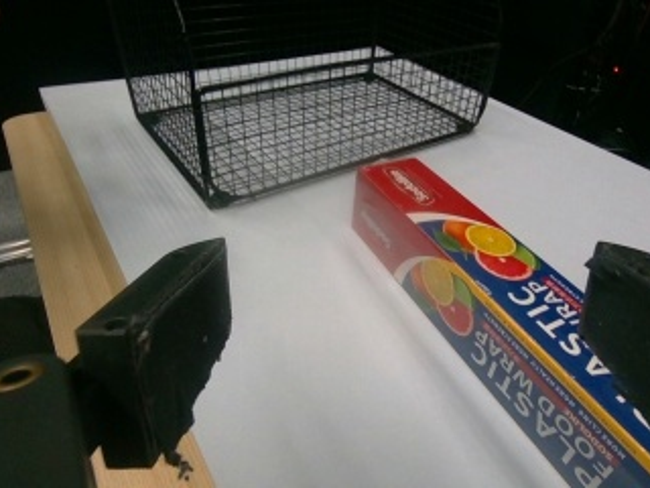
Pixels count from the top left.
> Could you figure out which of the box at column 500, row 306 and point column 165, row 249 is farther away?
point column 165, row 249
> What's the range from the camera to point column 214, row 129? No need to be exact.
48 centimeters
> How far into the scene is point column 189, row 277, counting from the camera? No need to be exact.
7 centimeters
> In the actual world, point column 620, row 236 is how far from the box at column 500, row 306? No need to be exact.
22 centimeters
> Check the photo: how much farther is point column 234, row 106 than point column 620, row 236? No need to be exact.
17 centimeters
